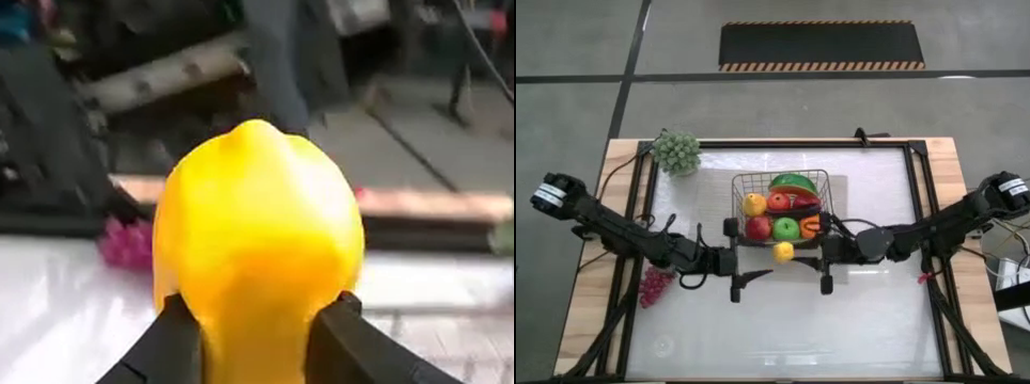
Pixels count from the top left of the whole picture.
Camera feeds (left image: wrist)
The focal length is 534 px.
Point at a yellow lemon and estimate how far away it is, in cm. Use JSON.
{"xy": [257, 262], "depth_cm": 9.9}
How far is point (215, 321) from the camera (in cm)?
10.2
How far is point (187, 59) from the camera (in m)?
0.20
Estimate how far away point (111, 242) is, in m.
0.52
